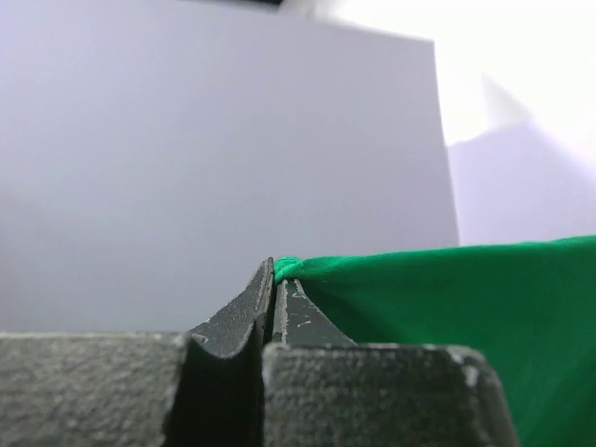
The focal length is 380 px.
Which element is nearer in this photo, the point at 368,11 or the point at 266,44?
the point at 266,44

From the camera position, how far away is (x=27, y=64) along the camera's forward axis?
0.700 meters

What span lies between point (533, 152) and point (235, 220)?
76.4 centimetres

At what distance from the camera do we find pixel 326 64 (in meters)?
0.969

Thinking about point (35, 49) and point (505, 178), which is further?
point (505, 178)

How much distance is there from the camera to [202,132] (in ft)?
2.726

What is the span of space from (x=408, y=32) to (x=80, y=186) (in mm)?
1176

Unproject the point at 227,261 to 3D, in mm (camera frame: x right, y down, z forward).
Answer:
(-157, 85, 841)

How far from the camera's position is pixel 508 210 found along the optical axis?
101.6 centimetres

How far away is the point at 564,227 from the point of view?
2.952ft

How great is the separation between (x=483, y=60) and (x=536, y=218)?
475mm

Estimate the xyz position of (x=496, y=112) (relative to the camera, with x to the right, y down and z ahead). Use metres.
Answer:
(0.551, -0.307, 1.041)

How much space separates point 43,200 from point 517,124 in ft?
3.670

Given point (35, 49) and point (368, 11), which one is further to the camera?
point (368, 11)

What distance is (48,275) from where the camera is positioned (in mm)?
698

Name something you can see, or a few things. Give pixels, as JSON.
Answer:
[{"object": "cloth", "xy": [468, 311]}]

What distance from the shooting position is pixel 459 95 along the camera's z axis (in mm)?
1147

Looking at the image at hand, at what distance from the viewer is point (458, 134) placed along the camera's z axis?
115.0 cm
